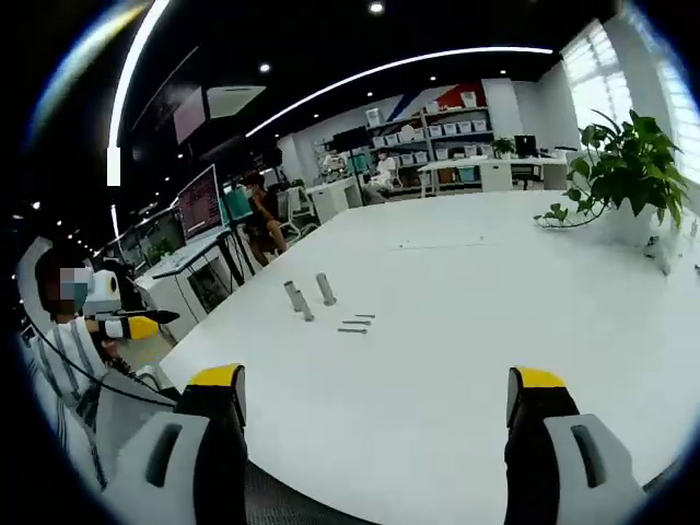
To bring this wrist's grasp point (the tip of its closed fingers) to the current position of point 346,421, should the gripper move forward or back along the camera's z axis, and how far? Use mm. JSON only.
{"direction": "forward", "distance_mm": 78}

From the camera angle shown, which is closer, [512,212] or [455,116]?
[512,212]

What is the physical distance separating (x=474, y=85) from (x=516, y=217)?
14.102 ft

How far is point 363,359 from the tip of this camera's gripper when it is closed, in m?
0.157

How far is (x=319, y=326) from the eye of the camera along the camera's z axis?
342mm

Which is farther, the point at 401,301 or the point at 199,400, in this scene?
the point at 401,301

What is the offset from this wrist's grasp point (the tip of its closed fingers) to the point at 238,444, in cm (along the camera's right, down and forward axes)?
(-6.9, 2.9, -4.6)

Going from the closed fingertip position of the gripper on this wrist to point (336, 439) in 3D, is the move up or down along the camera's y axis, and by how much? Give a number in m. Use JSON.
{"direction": "down", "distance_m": 0.111}

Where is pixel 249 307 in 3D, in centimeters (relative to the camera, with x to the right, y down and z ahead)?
(-23.4, 8.1, 42.6)

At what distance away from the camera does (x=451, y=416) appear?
18.3cm

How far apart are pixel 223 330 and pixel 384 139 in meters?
3.949

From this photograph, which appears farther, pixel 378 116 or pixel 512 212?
pixel 378 116

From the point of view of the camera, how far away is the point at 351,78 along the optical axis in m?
2.796

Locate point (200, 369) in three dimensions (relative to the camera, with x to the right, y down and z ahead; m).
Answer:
(-0.280, 0.172, 0.294)

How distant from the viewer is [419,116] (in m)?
3.333

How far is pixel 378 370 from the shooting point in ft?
0.836

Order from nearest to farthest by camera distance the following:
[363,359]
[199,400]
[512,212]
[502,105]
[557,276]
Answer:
1. [199,400]
2. [363,359]
3. [557,276]
4. [512,212]
5. [502,105]

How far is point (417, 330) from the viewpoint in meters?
0.294

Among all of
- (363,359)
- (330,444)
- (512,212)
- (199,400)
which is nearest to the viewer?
(199,400)

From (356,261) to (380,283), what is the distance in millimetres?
107

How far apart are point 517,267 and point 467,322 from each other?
0.167 metres

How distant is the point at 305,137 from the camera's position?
3.938m

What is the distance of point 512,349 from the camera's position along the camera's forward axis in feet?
0.739

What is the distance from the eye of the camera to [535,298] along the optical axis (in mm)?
280

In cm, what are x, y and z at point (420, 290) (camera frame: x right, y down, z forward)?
(9.0, 3.6, 36.6)

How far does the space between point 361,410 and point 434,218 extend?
0.535 metres

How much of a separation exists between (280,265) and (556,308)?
0.591m
